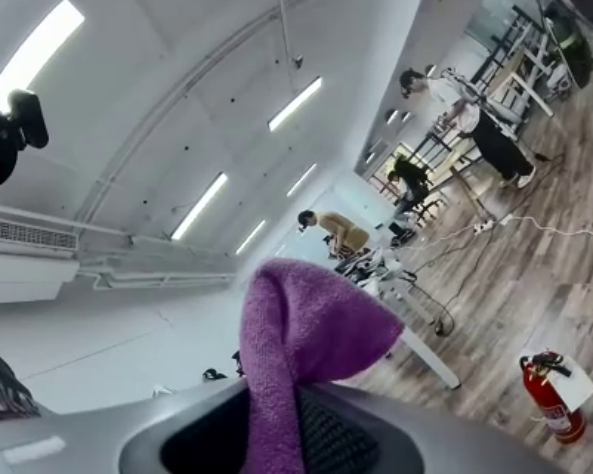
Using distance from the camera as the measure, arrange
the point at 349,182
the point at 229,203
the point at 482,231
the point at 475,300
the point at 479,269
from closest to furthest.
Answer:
the point at 475,300
the point at 479,269
the point at 482,231
the point at 229,203
the point at 349,182

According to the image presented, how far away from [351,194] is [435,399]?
5258 millimetres

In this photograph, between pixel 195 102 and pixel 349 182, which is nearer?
pixel 195 102

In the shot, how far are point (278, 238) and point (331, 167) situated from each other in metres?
2.389

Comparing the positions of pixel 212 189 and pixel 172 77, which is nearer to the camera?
pixel 172 77

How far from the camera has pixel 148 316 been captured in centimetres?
270.4

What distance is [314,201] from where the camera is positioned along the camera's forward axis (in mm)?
5824

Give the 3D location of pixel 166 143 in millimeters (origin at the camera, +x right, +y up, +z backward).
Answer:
(-1636, 1242, -2566)

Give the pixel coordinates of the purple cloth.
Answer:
(289, 341)

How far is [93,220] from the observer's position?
2157 millimetres

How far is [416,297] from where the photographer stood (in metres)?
2.107

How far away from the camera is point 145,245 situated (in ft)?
10.666

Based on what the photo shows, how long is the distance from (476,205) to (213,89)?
10.986 feet

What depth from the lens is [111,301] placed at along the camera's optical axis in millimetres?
2365

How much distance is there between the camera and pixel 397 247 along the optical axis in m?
4.071

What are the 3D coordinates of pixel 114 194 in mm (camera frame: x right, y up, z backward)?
(-2218, 598, -2291)

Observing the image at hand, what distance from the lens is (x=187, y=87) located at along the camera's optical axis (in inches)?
80.66

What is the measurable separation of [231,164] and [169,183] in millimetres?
1359
